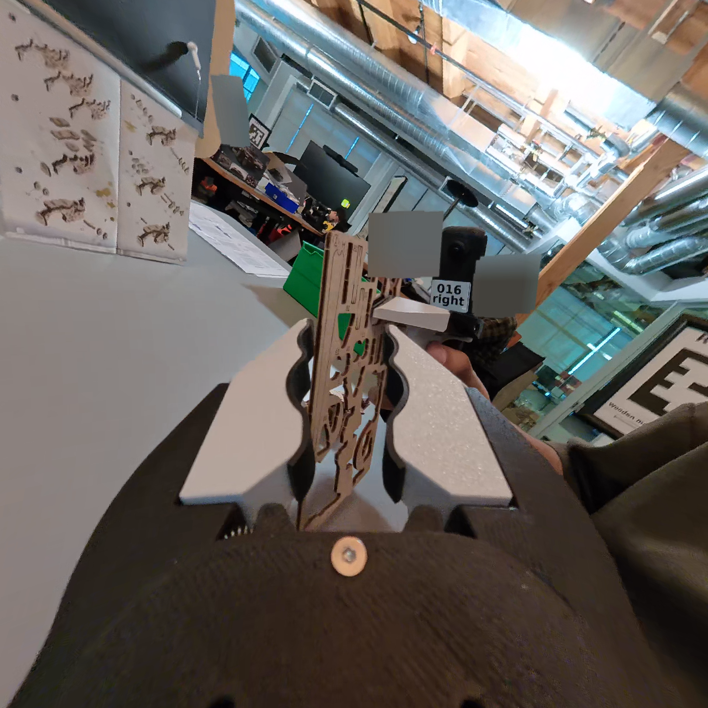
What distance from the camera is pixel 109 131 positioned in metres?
0.28

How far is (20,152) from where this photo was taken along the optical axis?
23.5cm

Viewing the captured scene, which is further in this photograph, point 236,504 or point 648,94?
point 648,94

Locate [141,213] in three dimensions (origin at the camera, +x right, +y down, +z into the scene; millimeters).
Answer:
(-237, -157, 331)

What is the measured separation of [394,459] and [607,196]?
468.8 cm

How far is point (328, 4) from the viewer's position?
4463 millimetres

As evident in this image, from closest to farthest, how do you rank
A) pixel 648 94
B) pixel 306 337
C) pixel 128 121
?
pixel 306 337, pixel 128 121, pixel 648 94

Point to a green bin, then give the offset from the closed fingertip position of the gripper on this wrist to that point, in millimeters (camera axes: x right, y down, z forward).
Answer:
(306, 276), offset (-93, -138, 427)

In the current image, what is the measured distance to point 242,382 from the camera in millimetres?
94

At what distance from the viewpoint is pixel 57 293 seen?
0.734 ft

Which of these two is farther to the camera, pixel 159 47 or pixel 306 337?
pixel 159 47

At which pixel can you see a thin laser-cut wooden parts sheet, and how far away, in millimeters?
[346, 364], 161 millimeters

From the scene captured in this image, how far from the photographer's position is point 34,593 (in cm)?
10.6

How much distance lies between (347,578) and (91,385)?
21.0 centimetres

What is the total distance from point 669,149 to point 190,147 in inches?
135.81

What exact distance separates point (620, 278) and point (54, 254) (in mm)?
4861

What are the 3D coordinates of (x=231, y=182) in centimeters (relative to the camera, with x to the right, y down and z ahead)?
(-95.2, -132.8, 229.9)

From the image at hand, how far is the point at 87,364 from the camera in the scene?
192 millimetres

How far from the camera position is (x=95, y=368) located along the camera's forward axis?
194 mm
